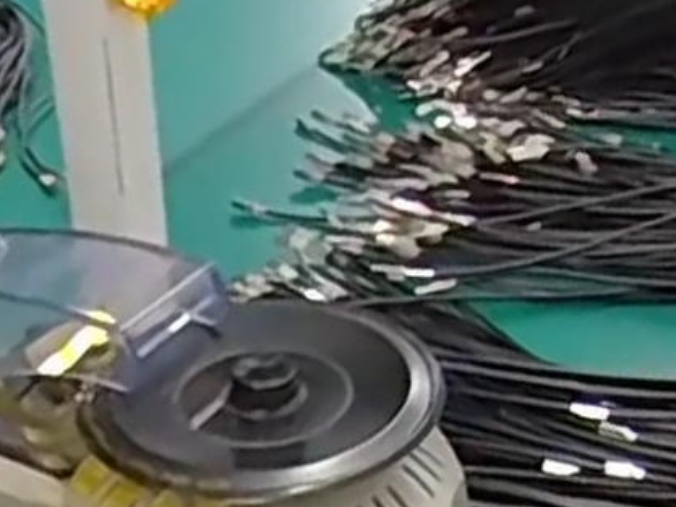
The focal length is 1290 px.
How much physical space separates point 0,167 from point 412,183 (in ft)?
1.002

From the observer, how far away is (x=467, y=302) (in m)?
0.781

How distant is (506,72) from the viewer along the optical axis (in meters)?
1.093

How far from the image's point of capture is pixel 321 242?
0.849 m

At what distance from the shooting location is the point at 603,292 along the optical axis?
792 millimetres

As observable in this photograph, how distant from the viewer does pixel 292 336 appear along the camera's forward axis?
18.54 inches

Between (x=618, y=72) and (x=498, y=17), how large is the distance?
12.9cm

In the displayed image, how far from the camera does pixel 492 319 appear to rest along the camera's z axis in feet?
2.558

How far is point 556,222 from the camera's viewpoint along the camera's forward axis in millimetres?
845

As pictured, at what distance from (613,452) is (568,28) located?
560 mm

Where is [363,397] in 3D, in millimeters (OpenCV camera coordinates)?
(9, 49, 437)

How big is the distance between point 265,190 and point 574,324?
0.263m

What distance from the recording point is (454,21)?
3.765ft

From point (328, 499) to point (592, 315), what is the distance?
0.413 meters

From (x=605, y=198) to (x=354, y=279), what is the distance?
7.06 inches

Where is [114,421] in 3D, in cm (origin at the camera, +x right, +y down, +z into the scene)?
(-7.0, 5.4, 41.8)

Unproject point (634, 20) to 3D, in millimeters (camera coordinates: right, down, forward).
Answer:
(239, -187, 1033)

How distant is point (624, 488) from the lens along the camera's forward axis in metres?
0.562
